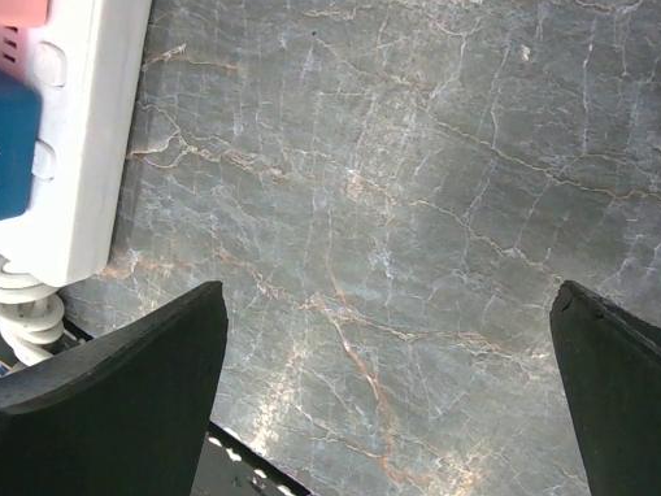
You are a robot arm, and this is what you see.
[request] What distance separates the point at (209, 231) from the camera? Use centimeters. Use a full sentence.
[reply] The camera sees the point at (209, 231) at a depth of 26.2 centimetres.
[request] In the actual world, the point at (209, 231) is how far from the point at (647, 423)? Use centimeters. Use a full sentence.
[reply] As the crow flies, the point at (209, 231) to the point at (647, 423) is 20.6 centimetres.
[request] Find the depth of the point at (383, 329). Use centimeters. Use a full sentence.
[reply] Measured from the camera, the point at (383, 329) is 23.4 centimetres away.
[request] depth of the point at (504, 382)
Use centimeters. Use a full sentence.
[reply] Along the camera's viewing axis, the point at (504, 382) is 21.5 centimetres out.
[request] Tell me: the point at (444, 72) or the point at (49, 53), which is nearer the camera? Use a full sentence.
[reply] Of the point at (444, 72) and the point at (49, 53), the camera is closer to the point at (444, 72).
